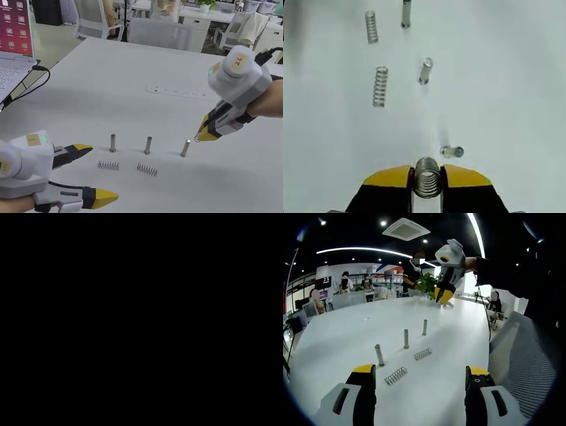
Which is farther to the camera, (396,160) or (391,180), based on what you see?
(396,160)

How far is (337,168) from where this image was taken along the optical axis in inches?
9.18

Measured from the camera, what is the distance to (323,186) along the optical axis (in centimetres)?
22.5

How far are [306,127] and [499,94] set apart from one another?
28.0cm

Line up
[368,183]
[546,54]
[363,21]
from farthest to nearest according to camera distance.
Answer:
[546,54], [363,21], [368,183]

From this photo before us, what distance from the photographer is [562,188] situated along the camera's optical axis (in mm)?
263

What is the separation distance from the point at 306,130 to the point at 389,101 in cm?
12.3

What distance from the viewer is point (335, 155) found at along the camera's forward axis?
23.7cm

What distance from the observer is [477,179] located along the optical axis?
93 millimetres

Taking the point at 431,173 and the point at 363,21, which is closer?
the point at 431,173

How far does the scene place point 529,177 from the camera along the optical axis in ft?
0.857

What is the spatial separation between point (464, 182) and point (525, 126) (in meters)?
0.232

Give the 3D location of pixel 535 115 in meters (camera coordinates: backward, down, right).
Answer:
(-0.286, 0.018, 0.177)

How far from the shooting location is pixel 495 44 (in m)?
0.307

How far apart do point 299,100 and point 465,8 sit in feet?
1.016

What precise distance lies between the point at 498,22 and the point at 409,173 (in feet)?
1.039

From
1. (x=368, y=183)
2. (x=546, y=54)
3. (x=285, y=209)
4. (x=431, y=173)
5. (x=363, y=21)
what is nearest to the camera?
(x=368, y=183)

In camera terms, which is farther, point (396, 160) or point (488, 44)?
point (488, 44)

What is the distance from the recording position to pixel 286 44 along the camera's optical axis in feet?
0.858

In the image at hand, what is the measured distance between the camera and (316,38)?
0.271 meters

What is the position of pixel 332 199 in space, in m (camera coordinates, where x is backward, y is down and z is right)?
(-0.222, 0.125, -0.117)

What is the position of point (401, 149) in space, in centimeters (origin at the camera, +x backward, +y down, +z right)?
(-25.0, 5.4, -2.9)

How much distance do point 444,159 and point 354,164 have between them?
0.380ft
